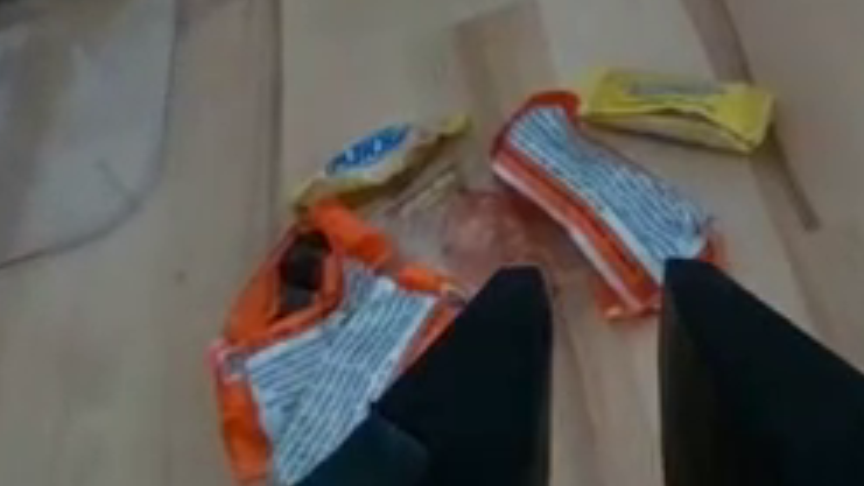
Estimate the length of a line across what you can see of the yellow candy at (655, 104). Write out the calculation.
Actual size ≈ 5.4 cm
Edge pixels: (582, 92), (768, 123)
Size in the image = √((768 - 582)² + (123 - 92)²) = 189 px
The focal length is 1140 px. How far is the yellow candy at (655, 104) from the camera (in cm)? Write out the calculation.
Distance = focal length · actual size / size in the image = 1140 · 5.4 / 189 = 32.6 cm
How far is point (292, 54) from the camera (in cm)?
40.6
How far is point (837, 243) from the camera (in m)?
0.276
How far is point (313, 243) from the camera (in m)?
0.308
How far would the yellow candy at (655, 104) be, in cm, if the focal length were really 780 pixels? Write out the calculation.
Distance = focal length · actual size / size in the image = 780 · 5.4 / 189 = 22.3 cm
